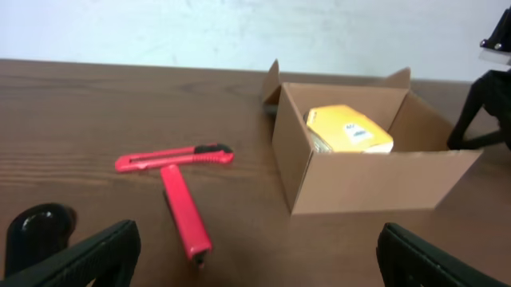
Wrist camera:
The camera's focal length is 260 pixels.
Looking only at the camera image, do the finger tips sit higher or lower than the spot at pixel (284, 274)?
Higher
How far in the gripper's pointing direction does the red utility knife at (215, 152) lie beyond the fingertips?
9.5 in
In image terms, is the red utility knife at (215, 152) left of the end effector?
Yep
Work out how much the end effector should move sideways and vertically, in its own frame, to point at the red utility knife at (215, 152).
Left by 2.2 in, down by 3.7 in
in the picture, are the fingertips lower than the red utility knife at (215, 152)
Yep
